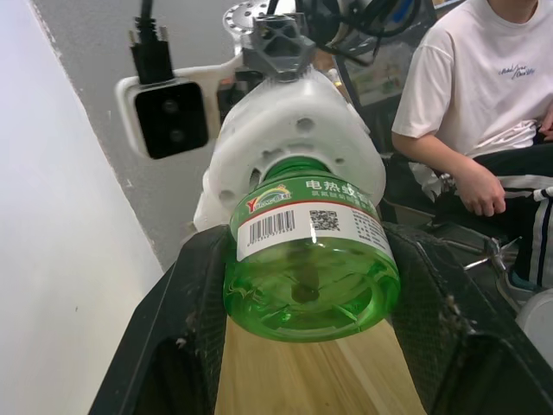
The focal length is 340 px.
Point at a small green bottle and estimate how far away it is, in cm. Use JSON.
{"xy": [312, 274], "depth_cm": 7.5}
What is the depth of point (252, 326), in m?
0.087
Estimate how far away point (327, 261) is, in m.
0.071
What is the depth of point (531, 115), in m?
0.919
